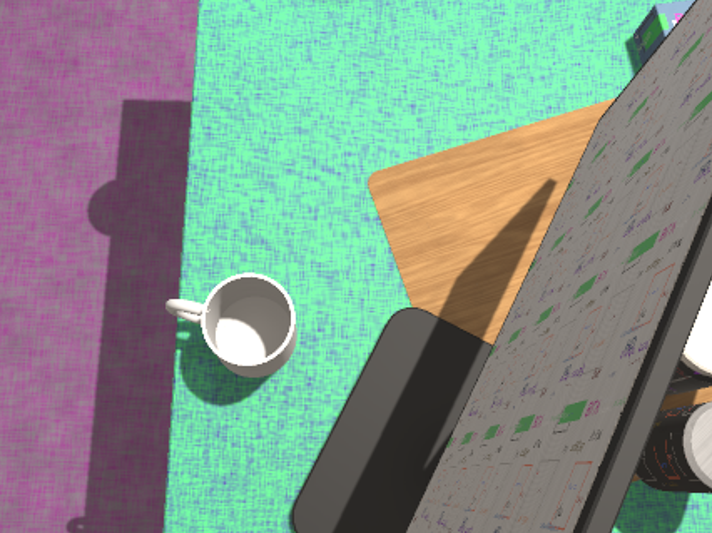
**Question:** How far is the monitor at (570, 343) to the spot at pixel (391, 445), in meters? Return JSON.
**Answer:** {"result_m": 0.348}

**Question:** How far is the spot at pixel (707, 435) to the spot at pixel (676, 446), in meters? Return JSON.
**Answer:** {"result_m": 0.025}

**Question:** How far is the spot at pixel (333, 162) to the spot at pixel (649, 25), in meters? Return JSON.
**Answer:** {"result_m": 0.330}

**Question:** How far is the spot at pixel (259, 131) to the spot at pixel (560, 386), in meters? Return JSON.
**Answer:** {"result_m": 0.490}

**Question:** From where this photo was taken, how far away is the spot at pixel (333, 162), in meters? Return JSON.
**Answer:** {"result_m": 0.778}

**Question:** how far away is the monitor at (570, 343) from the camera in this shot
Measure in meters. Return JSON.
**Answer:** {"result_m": 0.386}

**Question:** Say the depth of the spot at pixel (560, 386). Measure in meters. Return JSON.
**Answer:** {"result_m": 0.364}

